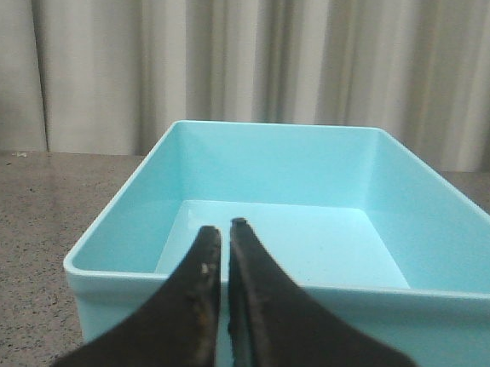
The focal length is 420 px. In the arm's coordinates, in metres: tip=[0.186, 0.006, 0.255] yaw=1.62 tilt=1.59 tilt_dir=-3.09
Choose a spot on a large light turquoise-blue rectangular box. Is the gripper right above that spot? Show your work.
Large light turquoise-blue rectangular box: at (368, 228)
Spot straight below the gripper: below the picture
Offset right in the picture ~ 0.170 m
Offset up in the picture ~ 0.291 m
Picture right, in the arm's axes = (cos(yaw), sin(yaw)) = (cos(1.62), sin(1.62)) = (-0.049, 0.999)
Picture up, in the arm's axes = (-sin(yaw), cos(yaw)) = (-0.999, -0.049)
Move = offset right * picture right + offset up * picture up = 0.170 * (-0.049, 0.999) + 0.291 * (-0.999, -0.049) = (-0.299, 0.156) m
New position = tip + move = (0.186, 0.006) + (-0.299, 0.156) = (-0.113, 0.162) m
Distance to move = sqrt((-0.299)**2 + 0.156**2) = 0.337 m
Lined up (within 0.02 m)? 0.337 >= 0.02, so no
